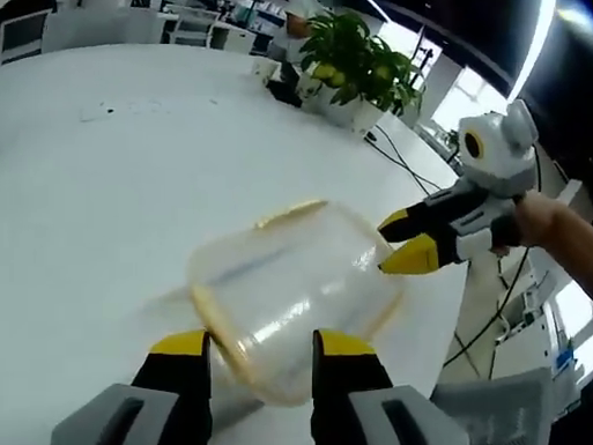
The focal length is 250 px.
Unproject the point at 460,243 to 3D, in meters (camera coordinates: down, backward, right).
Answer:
(0.016, -0.156, 0.126)

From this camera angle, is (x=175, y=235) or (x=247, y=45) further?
(x=247, y=45)

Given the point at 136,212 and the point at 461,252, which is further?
the point at 136,212

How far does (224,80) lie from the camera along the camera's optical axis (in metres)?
0.54

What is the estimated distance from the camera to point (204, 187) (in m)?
0.26

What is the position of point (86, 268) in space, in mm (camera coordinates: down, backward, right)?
(39, -140, -167)

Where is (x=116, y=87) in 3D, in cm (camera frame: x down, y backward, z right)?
(-26.2, -31.9, -33.5)

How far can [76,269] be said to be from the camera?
134 millimetres

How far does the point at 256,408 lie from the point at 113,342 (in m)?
0.12

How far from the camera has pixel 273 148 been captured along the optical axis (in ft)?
1.30

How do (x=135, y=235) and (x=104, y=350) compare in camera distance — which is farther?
(x=135, y=235)

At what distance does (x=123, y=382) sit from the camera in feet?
0.35

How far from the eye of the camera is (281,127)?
0.47 meters

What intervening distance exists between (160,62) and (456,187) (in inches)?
27.84

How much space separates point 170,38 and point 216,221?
3252mm

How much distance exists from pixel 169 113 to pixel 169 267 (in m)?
0.28

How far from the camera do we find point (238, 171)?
312 millimetres

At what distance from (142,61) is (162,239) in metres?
0.58

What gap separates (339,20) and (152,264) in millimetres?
717

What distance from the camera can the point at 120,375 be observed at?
0.359ft

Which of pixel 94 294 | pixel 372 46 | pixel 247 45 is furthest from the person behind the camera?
pixel 247 45

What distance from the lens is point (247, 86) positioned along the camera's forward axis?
22.81 inches

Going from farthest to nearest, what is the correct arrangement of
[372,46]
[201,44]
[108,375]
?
1. [201,44]
2. [372,46]
3. [108,375]
